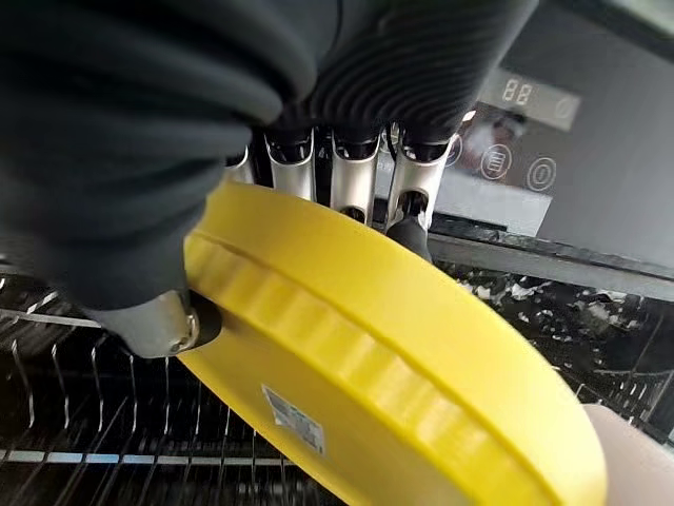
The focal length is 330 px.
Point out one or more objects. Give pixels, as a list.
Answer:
- yellow plate [390,359]

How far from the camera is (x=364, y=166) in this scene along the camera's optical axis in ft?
0.443

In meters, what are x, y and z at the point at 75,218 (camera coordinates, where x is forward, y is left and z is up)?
(0.049, 0.036, 0.008)

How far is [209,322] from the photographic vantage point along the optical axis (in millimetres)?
95

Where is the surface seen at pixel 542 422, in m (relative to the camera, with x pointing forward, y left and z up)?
(0.081, -0.054, -0.037)

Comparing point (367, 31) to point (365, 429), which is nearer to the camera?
point (367, 31)

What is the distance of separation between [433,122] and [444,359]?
2.68 inches

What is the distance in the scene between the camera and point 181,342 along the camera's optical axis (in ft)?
0.296

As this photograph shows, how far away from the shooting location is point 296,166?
0.128 m

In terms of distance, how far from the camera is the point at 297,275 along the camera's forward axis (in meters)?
0.084

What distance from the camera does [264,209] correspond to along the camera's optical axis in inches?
3.76

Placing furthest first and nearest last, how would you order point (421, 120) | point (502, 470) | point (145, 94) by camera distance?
1. point (421, 120)
2. point (502, 470)
3. point (145, 94)

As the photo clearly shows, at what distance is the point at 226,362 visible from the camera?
0.443 ft

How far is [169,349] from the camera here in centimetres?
8.9

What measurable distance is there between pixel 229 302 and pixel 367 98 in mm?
64

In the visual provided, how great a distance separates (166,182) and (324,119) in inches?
2.12

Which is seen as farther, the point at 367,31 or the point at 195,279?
the point at 195,279

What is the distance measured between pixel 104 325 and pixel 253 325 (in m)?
0.033
